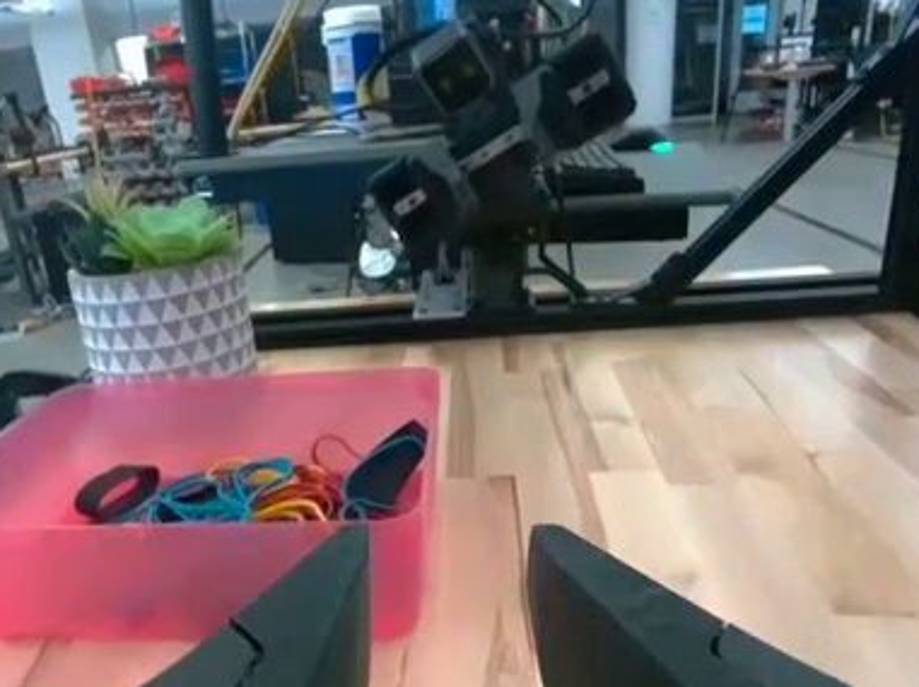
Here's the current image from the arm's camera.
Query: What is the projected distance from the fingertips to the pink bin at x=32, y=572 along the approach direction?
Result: Around 21 centimeters
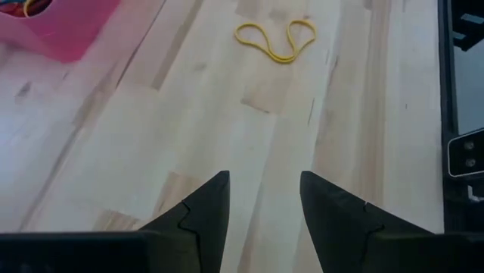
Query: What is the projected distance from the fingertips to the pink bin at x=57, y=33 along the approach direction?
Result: Around 16 centimeters
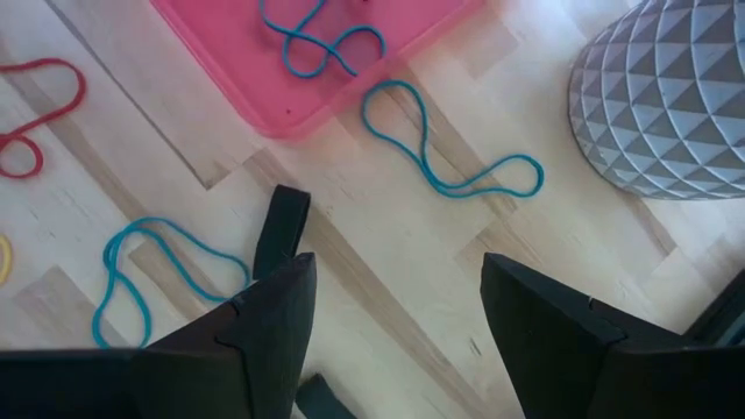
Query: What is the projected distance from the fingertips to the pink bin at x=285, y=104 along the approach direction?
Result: Around 15 centimeters
